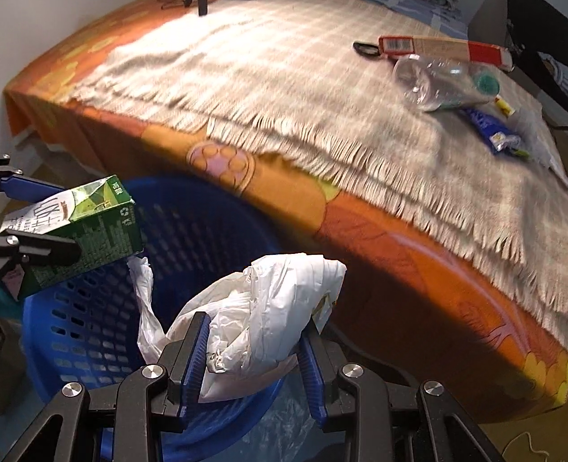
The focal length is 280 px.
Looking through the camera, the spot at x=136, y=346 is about three hundred forty-nine millimetres away.
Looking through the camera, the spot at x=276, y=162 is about one hundred eighty-eight millimetres away.
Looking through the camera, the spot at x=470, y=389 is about one hundred eighty-two millimetres away.
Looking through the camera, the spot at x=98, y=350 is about two hundred fifty-six millimetres away.
